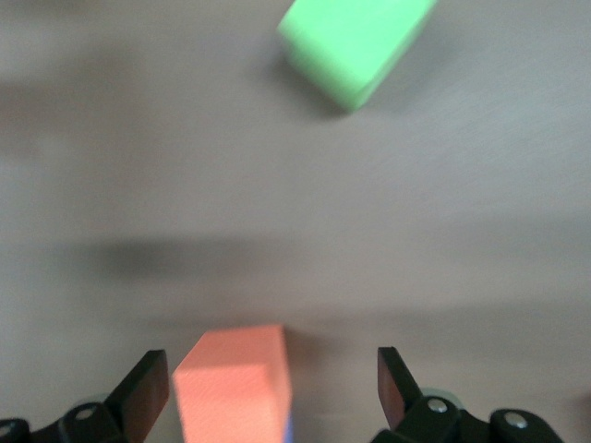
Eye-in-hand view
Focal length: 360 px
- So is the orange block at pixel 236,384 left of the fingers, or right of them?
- Left.
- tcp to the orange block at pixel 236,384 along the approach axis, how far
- Approx. 3.4 cm.
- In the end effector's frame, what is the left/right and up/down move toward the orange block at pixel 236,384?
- 2.3 cm left and 3.6 cm down.
